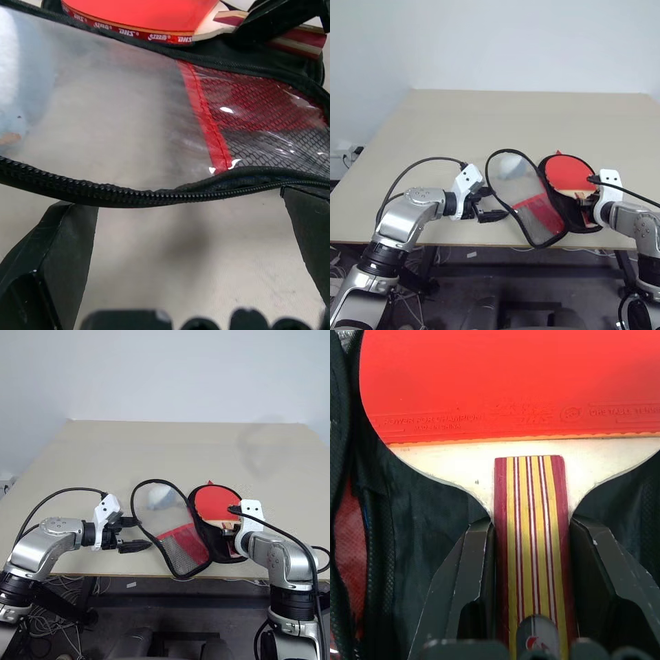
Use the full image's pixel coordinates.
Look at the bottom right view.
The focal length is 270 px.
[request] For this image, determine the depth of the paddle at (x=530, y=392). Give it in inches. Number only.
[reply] 4.1
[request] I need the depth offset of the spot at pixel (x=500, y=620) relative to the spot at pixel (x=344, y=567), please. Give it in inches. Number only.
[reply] -1.3
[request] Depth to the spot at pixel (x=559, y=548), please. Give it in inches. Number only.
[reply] 3.3
